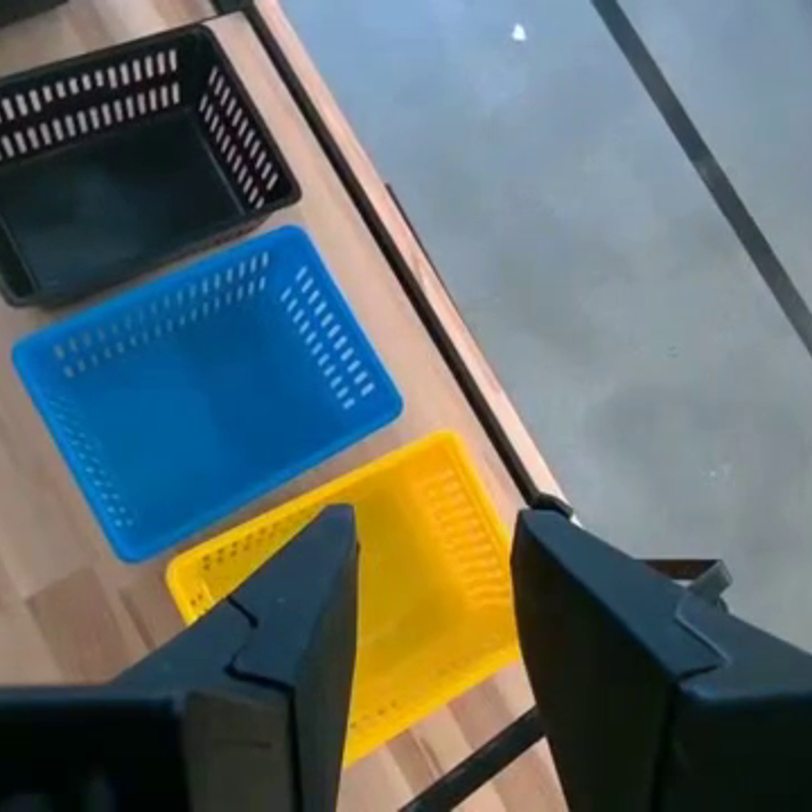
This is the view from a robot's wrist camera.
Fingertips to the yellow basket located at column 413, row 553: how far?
approx. 32.6 cm

